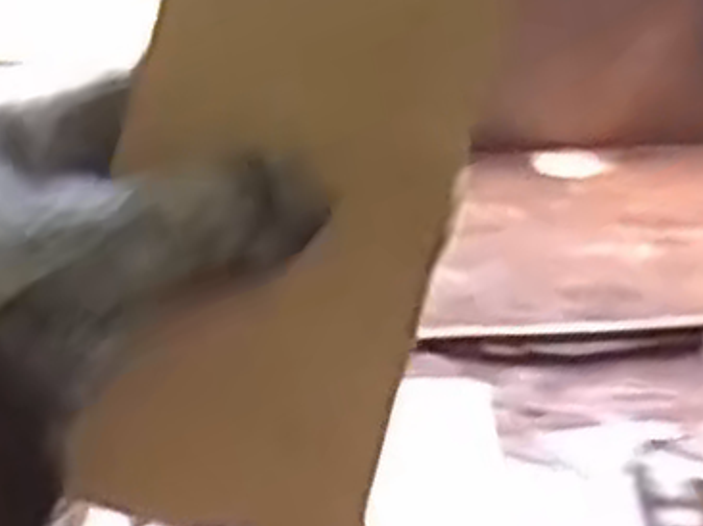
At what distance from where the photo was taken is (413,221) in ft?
1.287

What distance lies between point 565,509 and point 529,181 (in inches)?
35.02

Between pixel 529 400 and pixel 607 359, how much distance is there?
0.119m

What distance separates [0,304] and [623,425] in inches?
60.54

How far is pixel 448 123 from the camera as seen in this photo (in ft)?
1.275

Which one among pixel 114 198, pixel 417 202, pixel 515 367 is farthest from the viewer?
pixel 515 367

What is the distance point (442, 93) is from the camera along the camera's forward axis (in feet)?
1.268

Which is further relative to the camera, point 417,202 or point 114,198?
point 417,202

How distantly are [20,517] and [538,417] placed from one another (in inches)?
62.99

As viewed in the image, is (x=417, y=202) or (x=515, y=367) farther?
(x=515, y=367)

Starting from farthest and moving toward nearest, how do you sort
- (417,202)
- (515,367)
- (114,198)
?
(515,367)
(417,202)
(114,198)

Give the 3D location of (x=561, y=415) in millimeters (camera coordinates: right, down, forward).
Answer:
(263, 191, 1878)

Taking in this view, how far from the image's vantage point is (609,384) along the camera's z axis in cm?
185.8

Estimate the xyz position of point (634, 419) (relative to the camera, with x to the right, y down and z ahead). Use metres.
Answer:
(0.337, 0.186, 1.787)

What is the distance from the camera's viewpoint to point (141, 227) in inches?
13.38

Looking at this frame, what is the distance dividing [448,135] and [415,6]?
3.5 cm

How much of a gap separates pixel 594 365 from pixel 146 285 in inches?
62.83

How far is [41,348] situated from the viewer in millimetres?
327

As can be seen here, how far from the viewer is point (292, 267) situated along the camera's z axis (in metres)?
0.387

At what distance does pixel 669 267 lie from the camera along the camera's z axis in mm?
2173

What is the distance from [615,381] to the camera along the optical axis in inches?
72.92

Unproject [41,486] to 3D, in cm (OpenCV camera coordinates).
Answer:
(-7.1, 5.1, 33.8)
